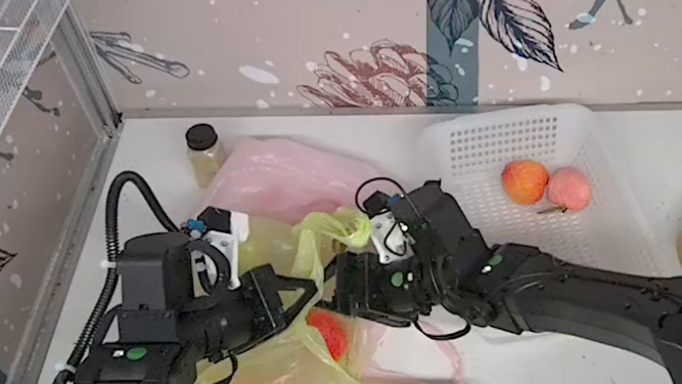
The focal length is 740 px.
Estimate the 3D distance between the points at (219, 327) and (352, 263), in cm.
16.7
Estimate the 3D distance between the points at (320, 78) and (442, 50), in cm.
20.8
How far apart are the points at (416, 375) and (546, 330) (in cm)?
30.4
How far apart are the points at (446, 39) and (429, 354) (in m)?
0.510
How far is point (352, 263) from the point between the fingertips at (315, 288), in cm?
5.1
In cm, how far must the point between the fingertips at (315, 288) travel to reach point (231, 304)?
12.2
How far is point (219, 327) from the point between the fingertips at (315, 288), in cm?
14.1
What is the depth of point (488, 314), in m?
0.710
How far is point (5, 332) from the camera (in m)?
0.998
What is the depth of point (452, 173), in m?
1.119
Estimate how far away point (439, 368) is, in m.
0.947
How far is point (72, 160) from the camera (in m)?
1.191
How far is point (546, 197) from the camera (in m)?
1.069
